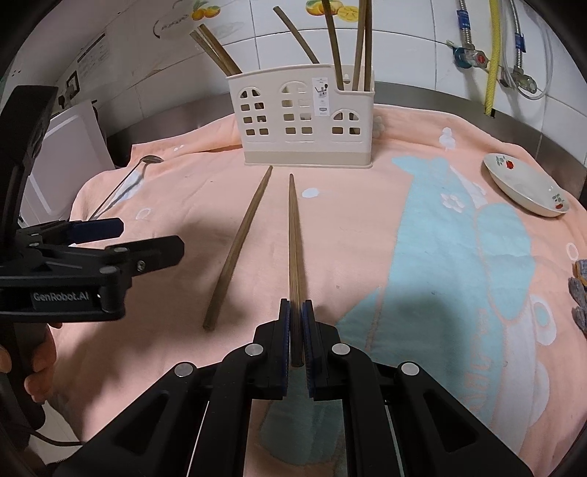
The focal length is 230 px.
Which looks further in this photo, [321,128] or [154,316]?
[321,128]

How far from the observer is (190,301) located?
15.8 cm

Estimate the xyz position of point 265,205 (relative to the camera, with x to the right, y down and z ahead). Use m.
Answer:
(-0.029, -0.047, 0.238)

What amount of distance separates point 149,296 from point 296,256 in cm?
13.2

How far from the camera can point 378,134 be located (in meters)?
0.347

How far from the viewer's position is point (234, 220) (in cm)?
22.5

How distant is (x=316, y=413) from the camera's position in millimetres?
98

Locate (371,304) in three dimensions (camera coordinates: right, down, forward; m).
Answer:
(0.053, 0.037, 0.143)

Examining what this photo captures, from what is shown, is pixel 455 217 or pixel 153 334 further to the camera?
pixel 455 217

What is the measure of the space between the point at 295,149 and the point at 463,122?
32.4cm

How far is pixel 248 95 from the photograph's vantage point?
0.245 meters

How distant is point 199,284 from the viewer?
0.555 ft

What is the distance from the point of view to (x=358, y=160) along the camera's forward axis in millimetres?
280

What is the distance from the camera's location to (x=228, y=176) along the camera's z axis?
11.96 inches

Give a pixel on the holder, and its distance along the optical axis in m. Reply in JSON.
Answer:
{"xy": [305, 121], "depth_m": 0.254}

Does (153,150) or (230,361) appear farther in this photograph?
(153,150)

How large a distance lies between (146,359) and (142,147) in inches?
20.82

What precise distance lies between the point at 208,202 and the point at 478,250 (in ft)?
0.987
